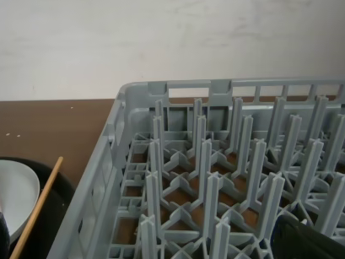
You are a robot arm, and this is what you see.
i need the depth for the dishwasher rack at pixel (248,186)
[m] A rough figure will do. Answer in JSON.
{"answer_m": 0.31}
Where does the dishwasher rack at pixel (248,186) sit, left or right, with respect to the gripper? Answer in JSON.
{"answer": "right"}
